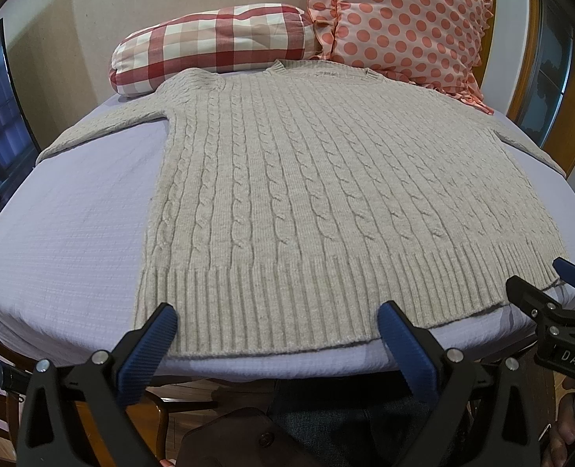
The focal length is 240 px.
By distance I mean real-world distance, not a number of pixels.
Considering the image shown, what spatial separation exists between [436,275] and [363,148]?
134 mm

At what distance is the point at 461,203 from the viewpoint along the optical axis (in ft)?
0.54

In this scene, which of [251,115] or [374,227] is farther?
[251,115]

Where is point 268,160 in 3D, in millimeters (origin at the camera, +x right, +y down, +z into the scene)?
(-15, -58, 187)

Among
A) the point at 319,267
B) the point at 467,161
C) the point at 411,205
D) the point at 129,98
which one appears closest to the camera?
the point at 319,267

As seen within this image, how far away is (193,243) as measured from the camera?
0.442ft

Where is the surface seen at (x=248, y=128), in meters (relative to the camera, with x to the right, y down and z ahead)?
(-0.038, -0.104, 0.223)

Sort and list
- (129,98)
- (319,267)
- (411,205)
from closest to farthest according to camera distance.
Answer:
1. (319,267)
2. (411,205)
3. (129,98)

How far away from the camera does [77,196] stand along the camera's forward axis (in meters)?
0.17

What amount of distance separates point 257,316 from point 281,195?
8.3cm

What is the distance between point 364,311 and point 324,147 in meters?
0.15

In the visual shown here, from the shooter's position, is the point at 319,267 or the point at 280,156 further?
the point at 280,156

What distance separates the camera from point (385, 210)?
155 mm

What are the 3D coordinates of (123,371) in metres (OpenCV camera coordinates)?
(-0.055, 0.046, 0.057)

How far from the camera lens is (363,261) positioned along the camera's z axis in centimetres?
13.1

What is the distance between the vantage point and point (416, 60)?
0.38 metres

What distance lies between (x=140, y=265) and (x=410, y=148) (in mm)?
254

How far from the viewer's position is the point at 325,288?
121 millimetres

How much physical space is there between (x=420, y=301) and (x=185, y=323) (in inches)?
4.94

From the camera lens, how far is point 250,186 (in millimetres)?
167

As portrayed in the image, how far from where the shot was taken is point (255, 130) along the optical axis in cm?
22.1

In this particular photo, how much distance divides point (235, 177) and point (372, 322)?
5.29 inches

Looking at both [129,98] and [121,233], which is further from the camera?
[129,98]
